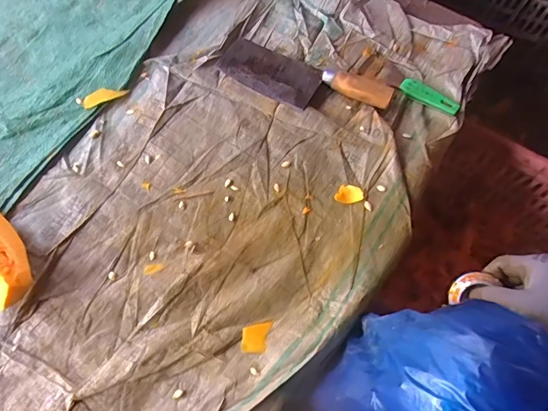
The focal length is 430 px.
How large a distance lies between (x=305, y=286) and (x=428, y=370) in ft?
0.602

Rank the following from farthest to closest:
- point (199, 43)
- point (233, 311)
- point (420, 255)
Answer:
point (420, 255) → point (199, 43) → point (233, 311)

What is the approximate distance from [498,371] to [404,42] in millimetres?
508

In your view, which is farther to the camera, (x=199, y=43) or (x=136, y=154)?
(x=199, y=43)

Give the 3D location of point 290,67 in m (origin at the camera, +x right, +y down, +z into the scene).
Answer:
(0.024, -0.201, 0.619)

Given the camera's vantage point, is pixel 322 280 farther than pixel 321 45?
No

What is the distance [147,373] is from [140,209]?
183 millimetres

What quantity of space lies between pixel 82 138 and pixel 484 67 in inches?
22.47

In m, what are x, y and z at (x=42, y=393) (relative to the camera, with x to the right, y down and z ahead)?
(-0.228, 0.185, 0.432)

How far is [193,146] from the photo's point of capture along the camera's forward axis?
0.556m

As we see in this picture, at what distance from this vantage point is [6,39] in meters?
0.623

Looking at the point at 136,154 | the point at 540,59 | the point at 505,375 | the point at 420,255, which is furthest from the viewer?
the point at 540,59

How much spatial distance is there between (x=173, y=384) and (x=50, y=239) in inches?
8.52

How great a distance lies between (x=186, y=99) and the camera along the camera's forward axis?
588 millimetres

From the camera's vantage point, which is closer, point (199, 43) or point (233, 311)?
point (233, 311)

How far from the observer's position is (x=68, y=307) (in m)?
0.461

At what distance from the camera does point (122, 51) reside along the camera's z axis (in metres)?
0.608

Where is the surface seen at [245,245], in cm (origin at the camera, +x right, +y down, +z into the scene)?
(-3.3, 4.5, 50.2)

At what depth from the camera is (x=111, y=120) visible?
0.566 m

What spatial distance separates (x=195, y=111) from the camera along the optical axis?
0.583 m

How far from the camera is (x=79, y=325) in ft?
1.502

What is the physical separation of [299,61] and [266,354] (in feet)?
1.347

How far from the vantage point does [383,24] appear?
2.231 ft
